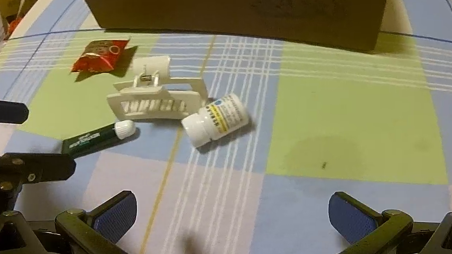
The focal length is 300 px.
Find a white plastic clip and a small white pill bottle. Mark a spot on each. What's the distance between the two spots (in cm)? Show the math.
White plastic clip: at (140, 98), depth: about 22.8 cm
Small white pill bottle: at (226, 115), depth: about 21.7 cm
Difference in the image plane: about 7.0 cm
Depth difference = 22.8 - 21.7 = 1.1 cm
Straight-line distance = sqrt(difference in the image plane^2 + depth difference^2) = sqrt(7.0^2 + 1.1^2) = 7.1 cm
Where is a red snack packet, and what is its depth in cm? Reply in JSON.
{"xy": [101, 54], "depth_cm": 28.9}
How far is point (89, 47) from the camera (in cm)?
29.7
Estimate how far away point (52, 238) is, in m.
0.075
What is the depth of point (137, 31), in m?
0.339
